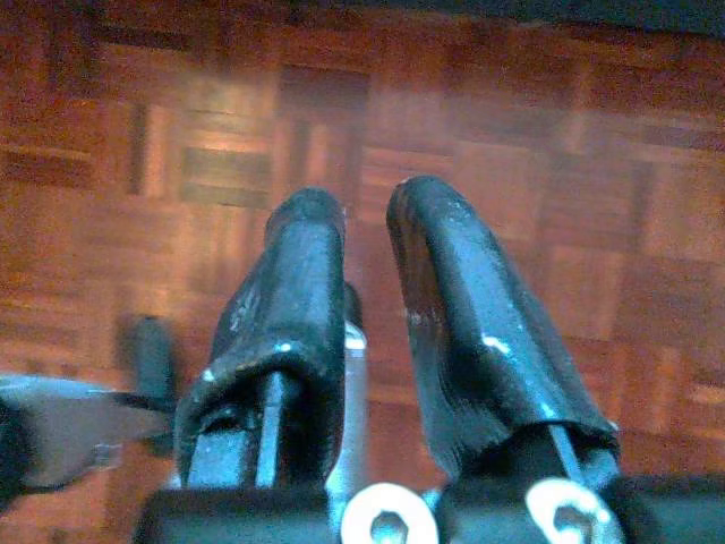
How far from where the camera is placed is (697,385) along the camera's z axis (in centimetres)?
67.1

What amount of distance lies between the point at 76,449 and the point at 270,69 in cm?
51.5

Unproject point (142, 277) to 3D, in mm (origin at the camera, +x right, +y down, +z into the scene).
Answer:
(-318, 12, 663)

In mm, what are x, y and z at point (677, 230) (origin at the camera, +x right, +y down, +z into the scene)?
(461, -56, 651)

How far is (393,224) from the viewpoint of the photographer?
92 millimetres

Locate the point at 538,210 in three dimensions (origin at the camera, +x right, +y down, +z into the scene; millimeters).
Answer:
(256, -84, 649)

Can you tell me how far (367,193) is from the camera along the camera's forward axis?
2.129ft

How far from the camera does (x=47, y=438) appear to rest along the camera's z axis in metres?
0.336

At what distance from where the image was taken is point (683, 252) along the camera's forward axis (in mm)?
653

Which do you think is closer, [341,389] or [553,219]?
[341,389]

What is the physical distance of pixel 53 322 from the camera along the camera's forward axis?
674 millimetres

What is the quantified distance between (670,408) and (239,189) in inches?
28.18

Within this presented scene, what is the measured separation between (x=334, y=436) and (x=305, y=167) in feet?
1.992

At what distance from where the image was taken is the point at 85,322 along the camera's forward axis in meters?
0.672

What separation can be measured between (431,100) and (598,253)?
1.073 ft

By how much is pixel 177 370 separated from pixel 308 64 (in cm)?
48.2

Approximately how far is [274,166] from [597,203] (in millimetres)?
466

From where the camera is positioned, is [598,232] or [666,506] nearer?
[666,506]

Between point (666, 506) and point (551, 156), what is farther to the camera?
point (551, 156)

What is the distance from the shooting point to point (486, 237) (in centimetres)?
7.1

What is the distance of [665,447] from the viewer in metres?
0.681
